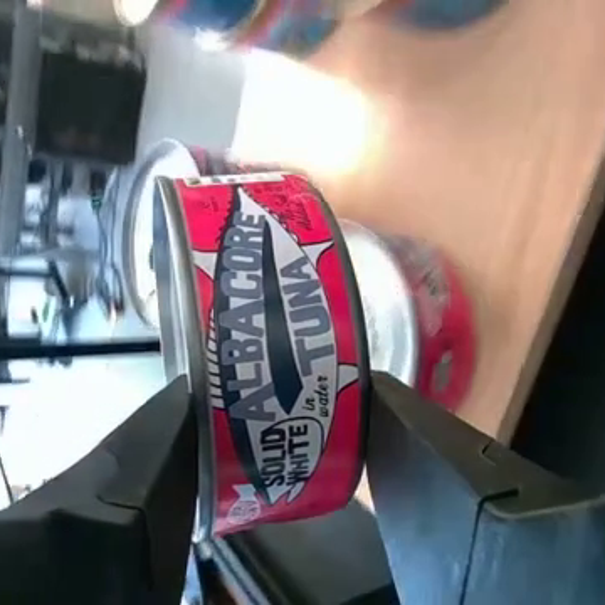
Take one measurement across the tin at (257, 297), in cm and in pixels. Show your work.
True size ≈ 6.5 cm
Edge pixels: (240, 175), (289, 520)
Apparent size = sqrt((289 - 240)^2 + (520 - 175)^2) = 348 px
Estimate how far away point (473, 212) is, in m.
0.183
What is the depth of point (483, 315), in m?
0.179
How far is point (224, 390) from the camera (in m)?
0.091
